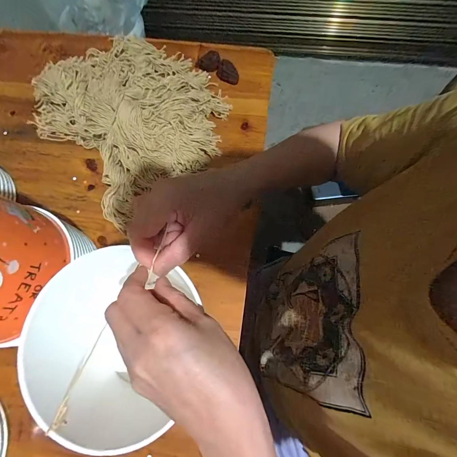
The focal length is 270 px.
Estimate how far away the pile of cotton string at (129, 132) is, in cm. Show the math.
Edges: (91, 47), (192, 173)
Physical size ≈ 27.1 cm
Apparent size = √((192 − 91)² + (173 − 47)²) = 161 px
Distance from the camera = focal length × physical size ÷ apparent size = 270 × 27.1 ÷ 161 = 45.4 cm
